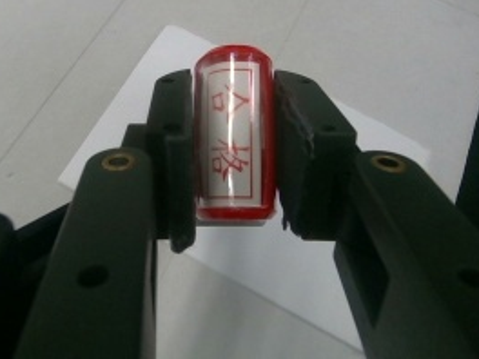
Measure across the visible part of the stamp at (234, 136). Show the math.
True size ~ 4.8 cm
Opposite edges: (232, 45), (236, 223)
Size in pixels = sqrt((236 - 232)**2 + (223 - 45)**2) = 178 px
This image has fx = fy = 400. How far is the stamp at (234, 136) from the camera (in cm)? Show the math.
Depth = focal length * true size / size in pixels = 400 * 4.8 / 178 = 10.8 cm
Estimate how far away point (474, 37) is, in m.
0.229
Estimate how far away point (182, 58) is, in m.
0.208
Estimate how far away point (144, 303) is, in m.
0.051
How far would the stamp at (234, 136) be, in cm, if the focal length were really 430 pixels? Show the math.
Depth = focal length * true size / size in pixels = 430 * 4.8 / 178 = 11.6 cm
